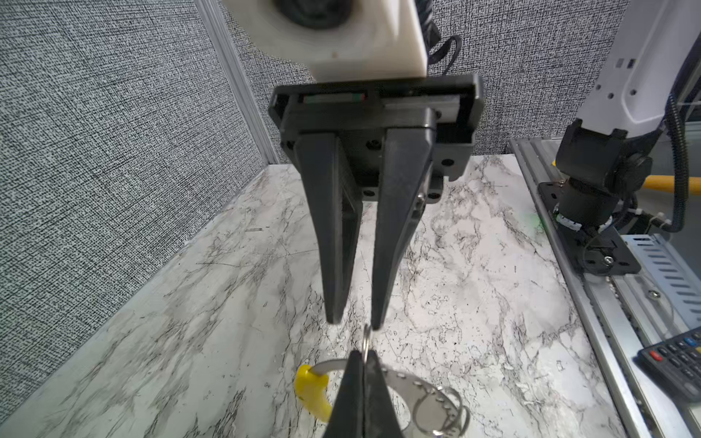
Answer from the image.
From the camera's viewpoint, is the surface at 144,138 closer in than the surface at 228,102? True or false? true
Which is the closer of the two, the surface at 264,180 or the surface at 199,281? the surface at 199,281
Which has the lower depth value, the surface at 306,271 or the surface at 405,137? the surface at 405,137
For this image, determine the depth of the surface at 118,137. 46.9 cm
